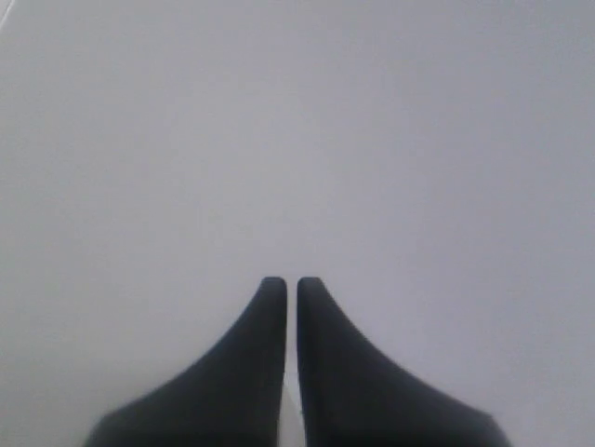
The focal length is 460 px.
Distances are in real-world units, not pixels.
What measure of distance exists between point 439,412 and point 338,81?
0.951 feet

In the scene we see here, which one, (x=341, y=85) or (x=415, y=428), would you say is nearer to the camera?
(x=415, y=428)

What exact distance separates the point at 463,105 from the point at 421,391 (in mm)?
292

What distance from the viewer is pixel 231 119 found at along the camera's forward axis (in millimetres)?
324

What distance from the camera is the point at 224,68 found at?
328 mm

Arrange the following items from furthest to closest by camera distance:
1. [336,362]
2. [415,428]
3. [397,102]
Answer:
[397,102] → [336,362] → [415,428]

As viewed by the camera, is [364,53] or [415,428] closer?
[415,428]

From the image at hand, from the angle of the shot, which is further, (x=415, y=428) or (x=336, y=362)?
(x=336, y=362)

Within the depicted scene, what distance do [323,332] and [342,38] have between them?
0.28 meters

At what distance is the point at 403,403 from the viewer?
0.06 meters

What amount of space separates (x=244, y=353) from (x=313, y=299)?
1.01 inches

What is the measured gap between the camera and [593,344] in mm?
314

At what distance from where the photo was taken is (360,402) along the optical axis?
0.06 m

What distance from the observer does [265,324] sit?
90 millimetres

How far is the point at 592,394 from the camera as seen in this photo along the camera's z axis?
0.31 m

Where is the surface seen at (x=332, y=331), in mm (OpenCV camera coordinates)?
(7, 24, 87)

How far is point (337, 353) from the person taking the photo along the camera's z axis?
0.256 feet

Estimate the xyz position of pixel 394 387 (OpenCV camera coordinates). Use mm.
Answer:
(14, 26, 66)

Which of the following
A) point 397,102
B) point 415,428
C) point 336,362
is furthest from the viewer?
point 397,102

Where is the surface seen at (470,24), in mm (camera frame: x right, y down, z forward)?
(125, -127, 330)

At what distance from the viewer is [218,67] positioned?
32.8cm

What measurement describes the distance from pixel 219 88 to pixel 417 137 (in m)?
0.14
